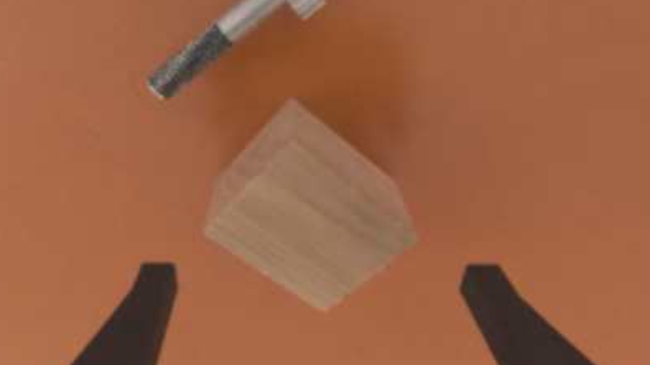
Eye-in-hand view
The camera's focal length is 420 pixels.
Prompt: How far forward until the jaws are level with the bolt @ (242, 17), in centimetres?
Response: About 2.8 cm along the axis.

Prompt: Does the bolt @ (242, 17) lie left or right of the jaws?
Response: That's left.

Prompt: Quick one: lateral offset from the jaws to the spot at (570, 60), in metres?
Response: 0.068 m to the right, roughly.

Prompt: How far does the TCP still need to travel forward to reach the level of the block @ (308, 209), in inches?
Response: Roughly 0.5 in.

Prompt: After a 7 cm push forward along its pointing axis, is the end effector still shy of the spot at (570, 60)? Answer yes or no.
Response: no

